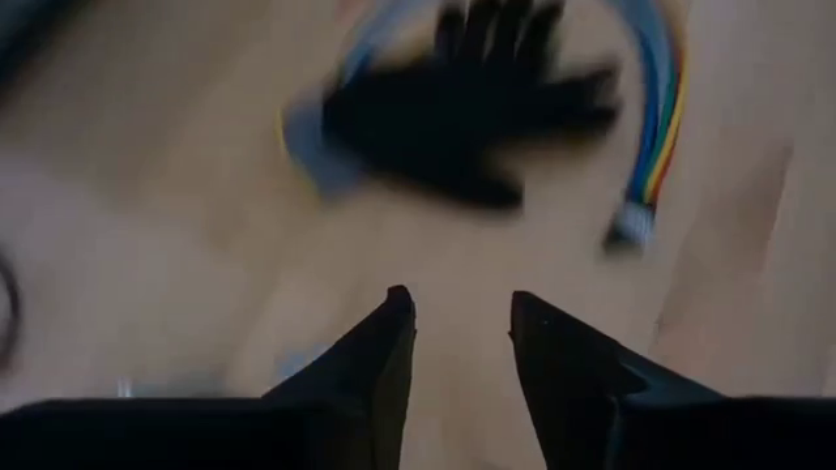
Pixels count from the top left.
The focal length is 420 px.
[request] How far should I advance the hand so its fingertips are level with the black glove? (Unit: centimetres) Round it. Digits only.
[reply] 17
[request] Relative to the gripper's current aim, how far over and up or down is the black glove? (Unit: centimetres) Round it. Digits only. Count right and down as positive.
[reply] (-1, -4)
